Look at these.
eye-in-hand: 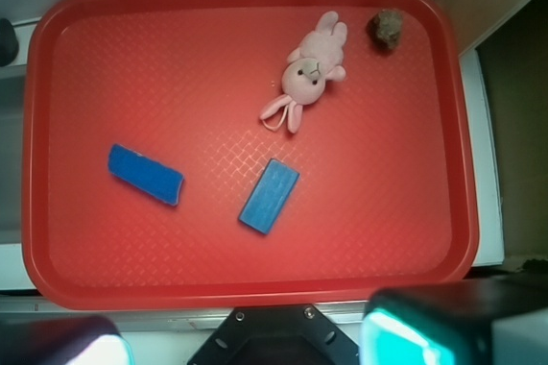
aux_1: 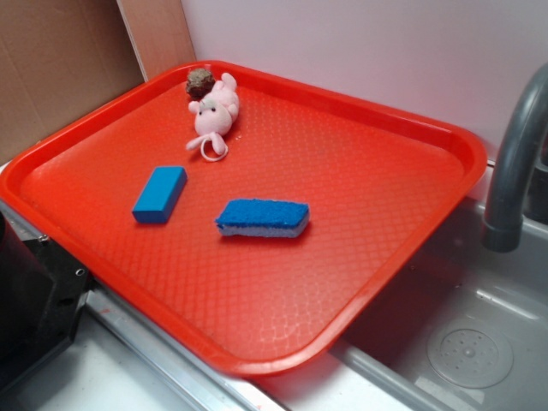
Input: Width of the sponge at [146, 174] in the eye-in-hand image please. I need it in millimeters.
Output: About 29 mm
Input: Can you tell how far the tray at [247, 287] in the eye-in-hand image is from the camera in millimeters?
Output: About 275 mm
